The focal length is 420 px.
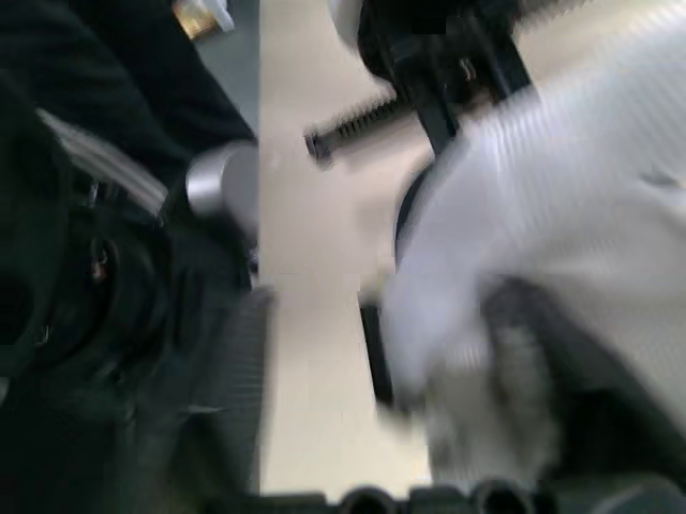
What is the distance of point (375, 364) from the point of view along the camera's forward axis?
0.368 ft

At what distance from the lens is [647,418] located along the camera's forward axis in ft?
0.211

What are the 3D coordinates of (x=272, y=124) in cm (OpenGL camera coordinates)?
(-3.8, 7.3, -21.8)

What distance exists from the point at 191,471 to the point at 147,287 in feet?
0.702

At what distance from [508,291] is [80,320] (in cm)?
22.3

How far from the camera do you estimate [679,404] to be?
94 millimetres

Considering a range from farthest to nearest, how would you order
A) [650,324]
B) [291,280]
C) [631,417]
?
[291,280] > [650,324] > [631,417]

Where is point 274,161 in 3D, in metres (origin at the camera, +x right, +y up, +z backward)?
(-0.035, 0.051, -0.209)

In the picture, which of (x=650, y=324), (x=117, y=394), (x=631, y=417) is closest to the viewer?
(x=631, y=417)

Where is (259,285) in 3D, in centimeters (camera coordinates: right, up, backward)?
(-3.8, -1.0, -18.5)

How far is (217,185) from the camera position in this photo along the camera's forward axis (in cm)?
34.7

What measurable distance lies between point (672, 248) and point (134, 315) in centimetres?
25.5

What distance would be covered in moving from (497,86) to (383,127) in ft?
0.167

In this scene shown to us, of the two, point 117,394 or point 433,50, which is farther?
point 117,394

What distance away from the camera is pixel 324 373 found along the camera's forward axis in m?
0.164

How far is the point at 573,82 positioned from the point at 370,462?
13.1 centimetres

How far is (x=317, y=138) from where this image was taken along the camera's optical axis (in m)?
0.162

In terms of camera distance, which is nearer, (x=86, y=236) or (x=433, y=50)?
(x=433, y=50)

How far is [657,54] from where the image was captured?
0.253 ft

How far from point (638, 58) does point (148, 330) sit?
0.868 ft

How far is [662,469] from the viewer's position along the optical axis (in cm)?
6.2

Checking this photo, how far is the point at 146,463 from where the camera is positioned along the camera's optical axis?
0.220 feet
